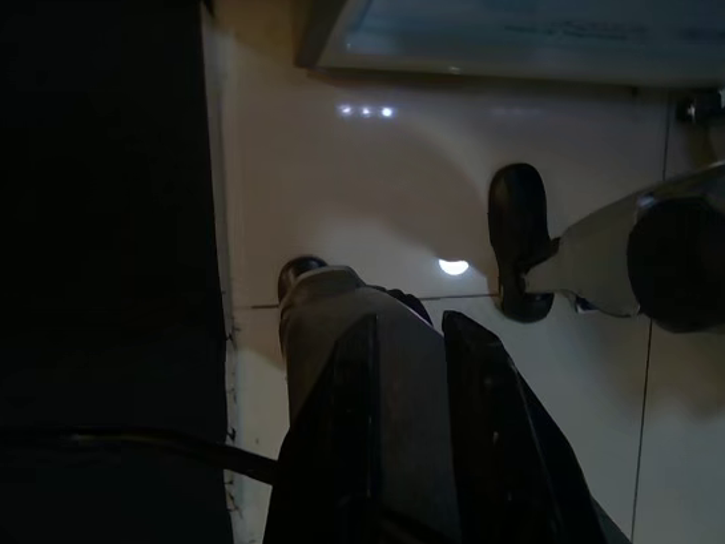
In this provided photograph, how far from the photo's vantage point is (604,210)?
0.421 m

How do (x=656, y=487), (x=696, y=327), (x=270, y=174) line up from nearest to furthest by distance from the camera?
(x=696, y=327), (x=270, y=174), (x=656, y=487)

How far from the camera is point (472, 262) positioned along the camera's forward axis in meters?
0.655

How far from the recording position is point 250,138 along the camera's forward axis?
0.576 m

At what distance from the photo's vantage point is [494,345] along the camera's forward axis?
90 millimetres

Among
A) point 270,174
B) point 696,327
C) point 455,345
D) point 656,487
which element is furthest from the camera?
point 656,487

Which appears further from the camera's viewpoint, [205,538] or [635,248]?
[205,538]

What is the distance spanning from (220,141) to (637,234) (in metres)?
0.419

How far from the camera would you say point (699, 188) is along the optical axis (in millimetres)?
319

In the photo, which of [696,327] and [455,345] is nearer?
[455,345]

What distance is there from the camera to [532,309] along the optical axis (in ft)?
2.075

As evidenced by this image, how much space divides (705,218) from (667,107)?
18.63 inches

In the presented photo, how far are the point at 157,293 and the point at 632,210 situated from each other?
46.2 cm

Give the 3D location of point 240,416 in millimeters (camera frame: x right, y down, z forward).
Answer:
(-142, 169, 620)

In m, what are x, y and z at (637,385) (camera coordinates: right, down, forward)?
(0.386, 0.159, 0.730)

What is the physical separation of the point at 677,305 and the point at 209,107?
1.542 feet

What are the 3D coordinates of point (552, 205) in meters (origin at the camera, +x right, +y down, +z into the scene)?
(0.239, -0.083, 0.661)

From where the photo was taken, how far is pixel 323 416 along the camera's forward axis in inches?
3.05

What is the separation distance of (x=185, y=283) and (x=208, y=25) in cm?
26.9

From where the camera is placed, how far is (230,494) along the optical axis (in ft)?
2.028

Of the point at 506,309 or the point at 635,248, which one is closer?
the point at 635,248

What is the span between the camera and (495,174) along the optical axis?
636mm

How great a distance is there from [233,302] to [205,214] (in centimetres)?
10.1
